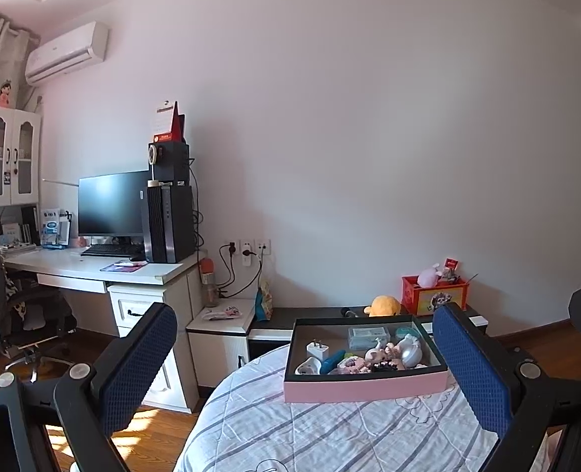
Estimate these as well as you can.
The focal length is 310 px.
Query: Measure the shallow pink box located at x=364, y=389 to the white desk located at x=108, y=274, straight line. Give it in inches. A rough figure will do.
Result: Around 47 in.
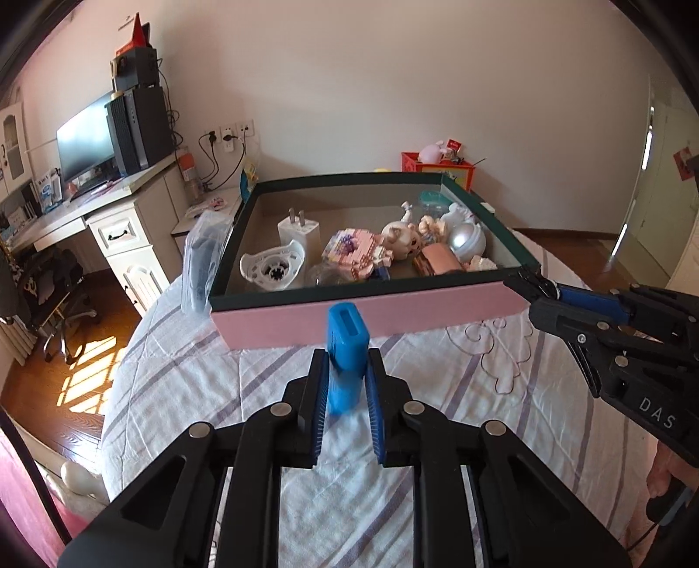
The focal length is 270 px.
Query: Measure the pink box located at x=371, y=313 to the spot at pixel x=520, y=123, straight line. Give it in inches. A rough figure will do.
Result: Around 67 in.
